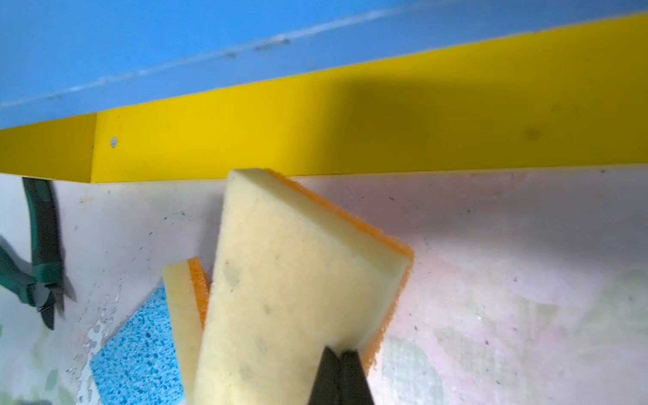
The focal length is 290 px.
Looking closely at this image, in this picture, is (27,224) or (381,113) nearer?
(381,113)

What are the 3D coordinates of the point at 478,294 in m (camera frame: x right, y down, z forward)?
(0.088, 0.049, 0.161)

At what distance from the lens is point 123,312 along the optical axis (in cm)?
28.2

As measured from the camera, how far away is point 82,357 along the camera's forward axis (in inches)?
11.89

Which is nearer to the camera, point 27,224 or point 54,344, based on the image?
point 54,344

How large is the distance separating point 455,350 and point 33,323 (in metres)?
0.439

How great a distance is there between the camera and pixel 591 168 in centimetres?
14.3

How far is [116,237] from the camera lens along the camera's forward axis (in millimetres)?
293

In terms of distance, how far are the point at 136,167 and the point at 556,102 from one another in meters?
0.315

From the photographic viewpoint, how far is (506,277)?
0.512ft

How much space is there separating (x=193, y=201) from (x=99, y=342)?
0.169m

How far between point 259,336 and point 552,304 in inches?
5.88

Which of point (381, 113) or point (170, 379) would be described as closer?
point (381, 113)

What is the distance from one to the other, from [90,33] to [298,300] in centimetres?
8.9

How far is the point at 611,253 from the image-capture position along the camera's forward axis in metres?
0.138

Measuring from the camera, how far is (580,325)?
5.58 inches

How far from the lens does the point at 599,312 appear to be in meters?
0.139

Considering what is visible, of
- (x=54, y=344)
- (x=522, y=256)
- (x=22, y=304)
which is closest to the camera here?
(x=522, y=256)

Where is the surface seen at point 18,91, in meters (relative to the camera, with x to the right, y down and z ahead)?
(-0.098, -0.034, 0.097)

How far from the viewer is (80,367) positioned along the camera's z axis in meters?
0.303

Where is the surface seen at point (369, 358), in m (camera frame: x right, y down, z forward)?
(0.014, 0.043, 0.087)

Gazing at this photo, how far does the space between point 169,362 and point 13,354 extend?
0.274 m

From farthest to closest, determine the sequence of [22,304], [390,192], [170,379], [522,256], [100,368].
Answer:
1. [22,304]
2. [100,368]
3. [170,379]
4. [390,192]
5. [522,256]
